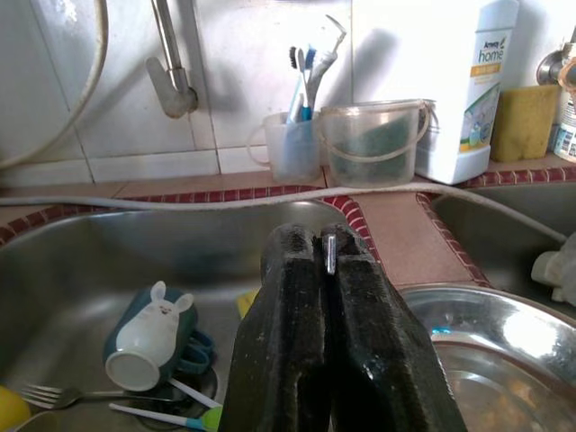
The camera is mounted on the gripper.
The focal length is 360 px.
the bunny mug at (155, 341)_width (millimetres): 101
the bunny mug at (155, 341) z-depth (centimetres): 37.2
